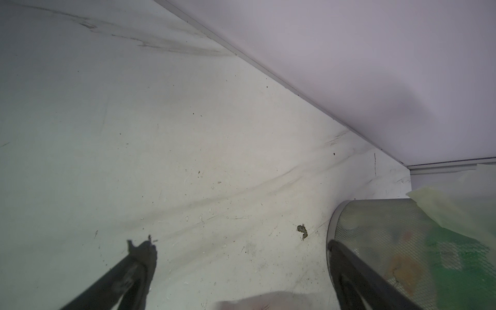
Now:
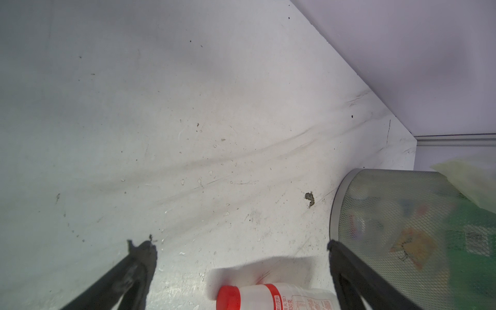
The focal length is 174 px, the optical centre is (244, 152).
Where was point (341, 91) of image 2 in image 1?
[320, 134]
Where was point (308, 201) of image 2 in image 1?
[301, 234]
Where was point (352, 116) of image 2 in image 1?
[334, 154]
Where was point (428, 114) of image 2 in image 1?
[410, 145]
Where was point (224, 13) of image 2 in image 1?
[217, 91]
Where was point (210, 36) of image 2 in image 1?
[208, 108]
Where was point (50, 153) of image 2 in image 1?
[94, 200]
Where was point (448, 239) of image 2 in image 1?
[428, 261]
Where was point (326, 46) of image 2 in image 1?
[302, 101]
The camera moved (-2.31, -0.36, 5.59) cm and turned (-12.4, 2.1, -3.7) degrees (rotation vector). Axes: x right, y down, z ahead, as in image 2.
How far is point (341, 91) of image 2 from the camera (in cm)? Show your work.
In image 1: (320, 134)
Lens distortion: small
With the camera's turn undone = (320, 134) rotated by (12.4, -2.1, 3.7) degrees = (318, 100)
Disparity in x = 318 - 341 = -23 px
Pixels from centre = 318 - 244 = 74 px
Depth = (focal length * move right - pixels from centre * move ahead) / disparity = (174 * (-2.31) - 74 * 5.59) / (-23) = (-401.94 - 413.66) / (-23) = -815.6 / (-23) = 35.5 cm
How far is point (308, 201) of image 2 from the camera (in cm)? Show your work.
In image 1: (301, 234)
Lens distortion: small, but non-square pixels can throw off triangulation
Depth: about 30.6 cm
